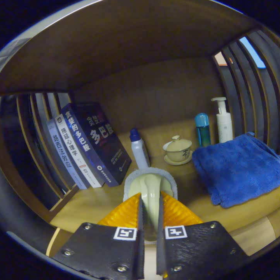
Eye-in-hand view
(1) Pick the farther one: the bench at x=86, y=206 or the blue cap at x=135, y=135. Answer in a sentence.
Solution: My answer is the blue cap.
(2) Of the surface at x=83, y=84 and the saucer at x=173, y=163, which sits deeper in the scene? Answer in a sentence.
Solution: I think the surface at x=83, y=84.
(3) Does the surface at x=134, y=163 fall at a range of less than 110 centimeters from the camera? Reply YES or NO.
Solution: YES.
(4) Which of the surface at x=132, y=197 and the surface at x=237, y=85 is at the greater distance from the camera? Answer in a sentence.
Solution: The surface at x=237, y=85 is further.
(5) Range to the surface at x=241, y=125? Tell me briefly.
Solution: Depth: 29.3 centimeters.
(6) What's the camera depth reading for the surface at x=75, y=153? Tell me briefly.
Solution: Somewhere near 30.3 centimeters.
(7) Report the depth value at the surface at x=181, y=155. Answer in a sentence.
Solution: The camera is 32.1 centimeters from the surface at x=181, y=155.
